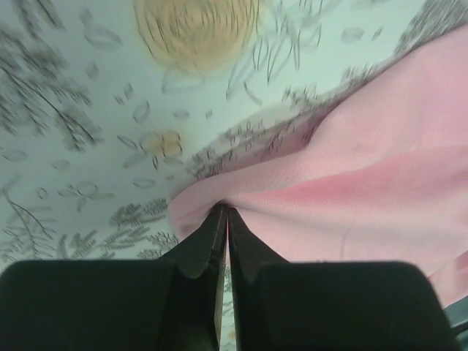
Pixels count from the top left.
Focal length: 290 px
In the approach direction, what's the distance between the fingertips and the pink cloth at (376, 188)? Use m. Reply in plain English.
Estimated 0.012 metres.
The pink cloth at (376, 188) sits on which side of the fingers, left or right? Reply in plain English.
That's right.
